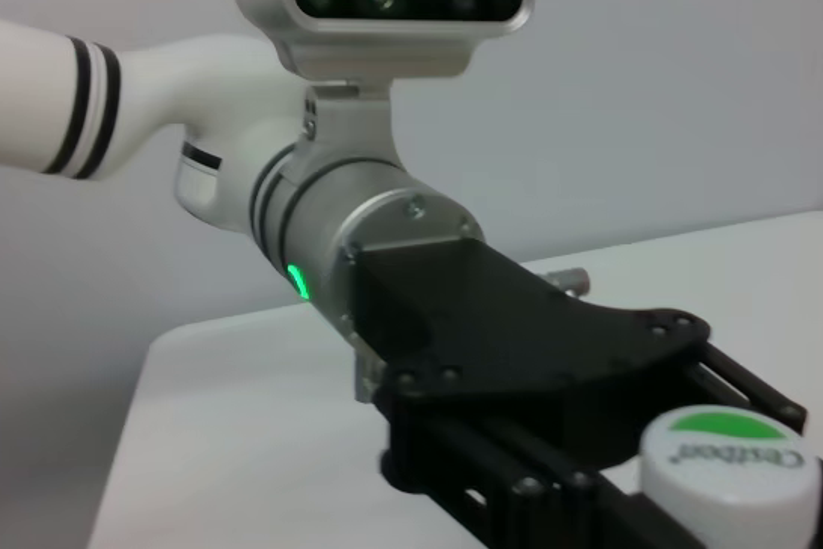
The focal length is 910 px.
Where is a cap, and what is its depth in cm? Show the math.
Position in the image: (730, 463)
Endpoints: (645, 493), (820, 493)
Size in pixels = 820 - 645 = 175 px
Actual size ~ 2.8 cm
Depth = focal length * actual size / size in pixels = 910 * 2.8 / 175 = 14.6 cm
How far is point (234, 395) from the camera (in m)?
0.640
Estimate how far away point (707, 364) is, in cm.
20.5
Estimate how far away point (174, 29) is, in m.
0.674
